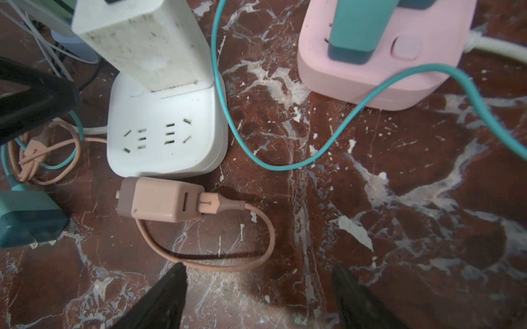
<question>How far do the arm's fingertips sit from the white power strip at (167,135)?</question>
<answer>Around 11.0 cm to the white power strip at (167,135).</answer>
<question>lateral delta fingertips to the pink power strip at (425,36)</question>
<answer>Looks like 10.5 cm to the right.</answer>
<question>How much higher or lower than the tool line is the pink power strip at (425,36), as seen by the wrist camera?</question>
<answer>Should be 10.2 cm up.</answer>
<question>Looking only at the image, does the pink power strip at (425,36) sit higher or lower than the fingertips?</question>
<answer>In the image, the pink power strip at (425,36) appears higher than the fingertips.</answer>
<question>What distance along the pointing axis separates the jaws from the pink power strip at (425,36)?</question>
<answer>7.2 cm from the fingertips.</answer>
